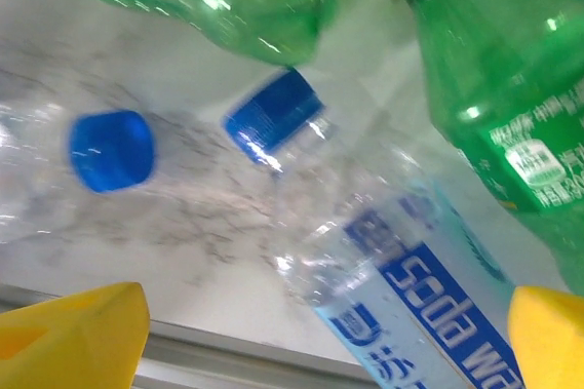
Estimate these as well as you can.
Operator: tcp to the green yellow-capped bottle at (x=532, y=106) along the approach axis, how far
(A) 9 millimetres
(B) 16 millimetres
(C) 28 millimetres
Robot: (C) 28 millimetres
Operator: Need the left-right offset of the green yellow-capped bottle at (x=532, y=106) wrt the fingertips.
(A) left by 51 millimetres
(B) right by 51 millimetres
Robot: (B) right by 51 millimetres
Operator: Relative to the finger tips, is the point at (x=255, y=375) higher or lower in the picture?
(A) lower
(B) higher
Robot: (A) lower
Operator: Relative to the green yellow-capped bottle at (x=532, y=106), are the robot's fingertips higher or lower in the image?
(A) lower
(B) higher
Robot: (A) lower
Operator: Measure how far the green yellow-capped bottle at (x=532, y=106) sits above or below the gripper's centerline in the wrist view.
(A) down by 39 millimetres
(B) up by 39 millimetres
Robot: (B) up by 39 millimetres
